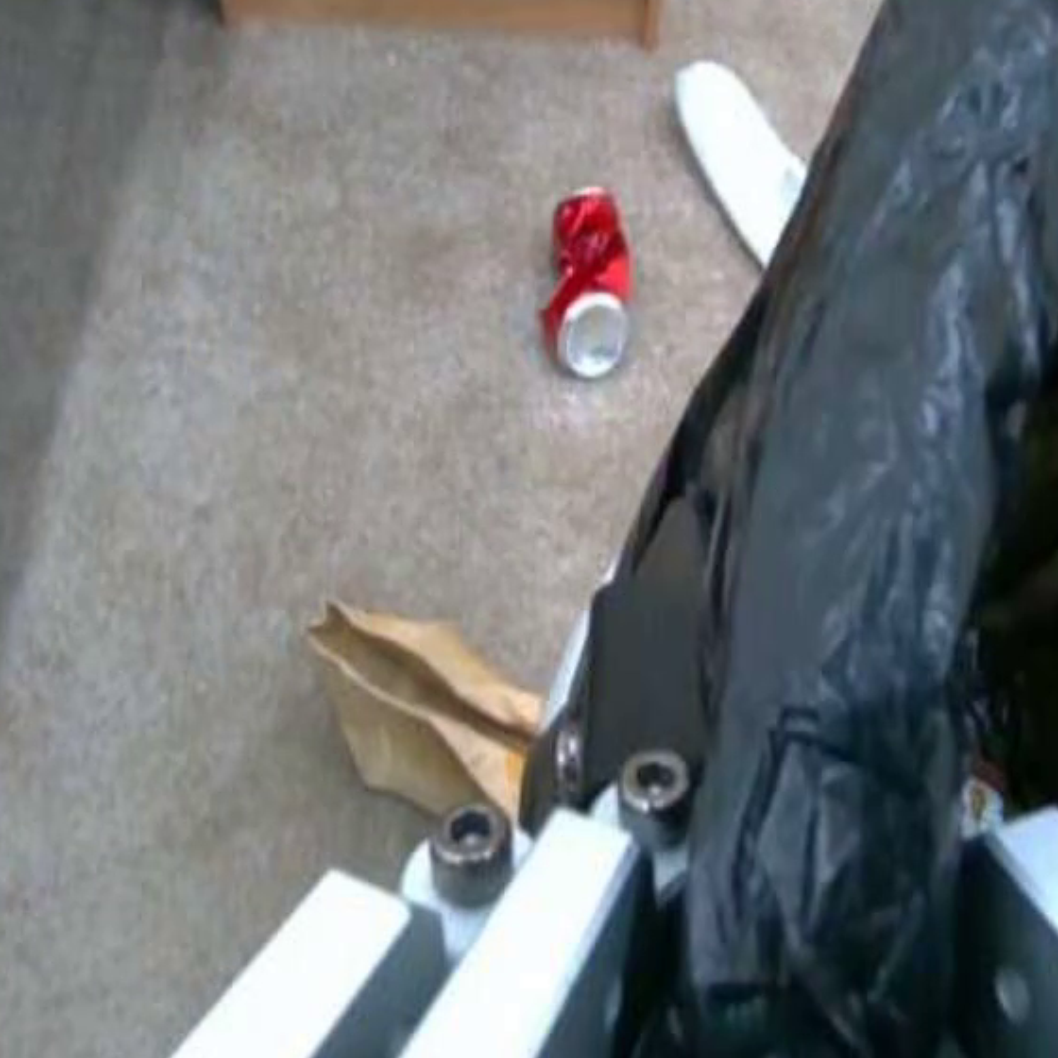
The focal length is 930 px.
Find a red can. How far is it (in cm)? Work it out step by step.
Location: (582, 282)
Endpoints: (555, 279), (631, 287)
Span in pixels = sqrt((631 - 555)^2 + (287 - 279)^2) = 76 px
True span ≈ 5.7 cm
Distance = focal length * true span / span in pixels = 930 * 5.7 / 76 = 69.8 cm
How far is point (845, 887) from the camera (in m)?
0.077
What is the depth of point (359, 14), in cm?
83.2
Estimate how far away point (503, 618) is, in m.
0.595
